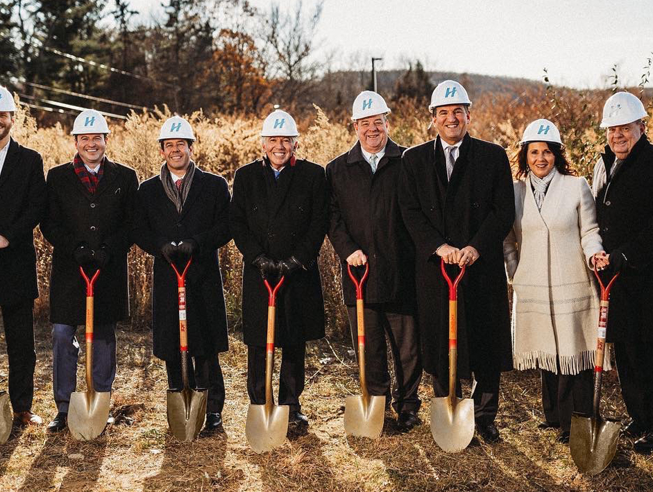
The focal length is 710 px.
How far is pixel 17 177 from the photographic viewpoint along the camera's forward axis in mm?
4708

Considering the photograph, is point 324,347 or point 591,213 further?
point 324,347

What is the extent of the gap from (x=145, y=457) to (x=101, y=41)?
117 ft

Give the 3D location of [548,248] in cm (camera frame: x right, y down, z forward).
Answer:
(134, 2, 430)

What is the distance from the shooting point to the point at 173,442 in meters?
4.62

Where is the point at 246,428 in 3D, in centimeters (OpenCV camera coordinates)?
(-51, 115, 448)

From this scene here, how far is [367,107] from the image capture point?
457 cm

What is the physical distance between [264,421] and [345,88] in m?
41.7

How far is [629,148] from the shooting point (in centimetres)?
420

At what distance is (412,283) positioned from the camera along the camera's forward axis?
15.4 feet

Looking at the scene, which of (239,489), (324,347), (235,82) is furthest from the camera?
(235,82)

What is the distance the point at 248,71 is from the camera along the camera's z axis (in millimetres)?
37685

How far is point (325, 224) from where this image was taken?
4718mm

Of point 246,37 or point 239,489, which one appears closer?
point 239,489

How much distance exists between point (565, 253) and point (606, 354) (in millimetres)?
669

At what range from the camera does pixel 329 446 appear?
458 centimetres

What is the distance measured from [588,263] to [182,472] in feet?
8.82

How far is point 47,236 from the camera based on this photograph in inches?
189

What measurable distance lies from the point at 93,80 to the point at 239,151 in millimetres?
26792

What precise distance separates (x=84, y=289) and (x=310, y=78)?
34018 mm

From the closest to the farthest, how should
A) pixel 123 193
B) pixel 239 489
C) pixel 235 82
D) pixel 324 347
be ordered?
pixel 239 489, pixel 123 193, pixel 324 347, pixel 235 82

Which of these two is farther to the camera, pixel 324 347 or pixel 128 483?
pixel 324 347

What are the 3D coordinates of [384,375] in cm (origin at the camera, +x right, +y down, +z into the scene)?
(38, 87, 476)
